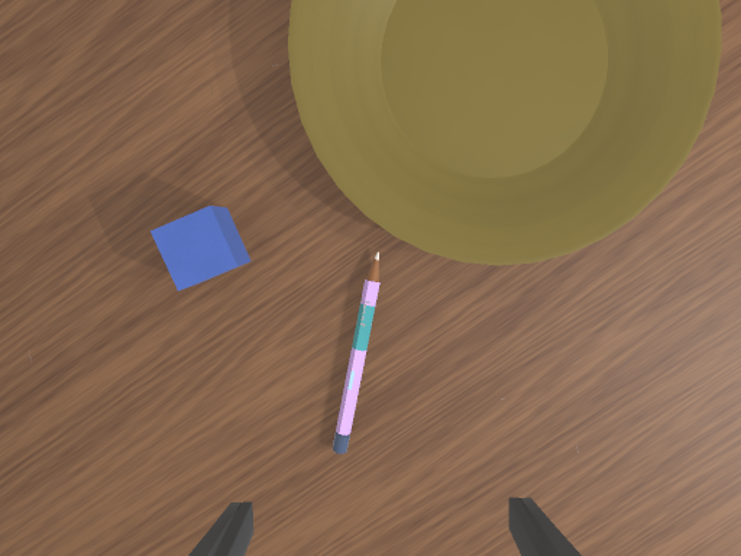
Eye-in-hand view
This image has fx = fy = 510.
The plate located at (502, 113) lies ahead of the gripper tips, along the gripper axis, by 140 millimetres.
The cube lies roughly 150 millimetres from the fingertips.
For alignment with pixel (87, 204), the direction of travel is left.
The gripper's remaining advance to be level with the pencil is 136 millimetres.
In the plane at right angles to the fingers, the tool must move to align with the plate by 61 millimetres right and 125 millimetres up.
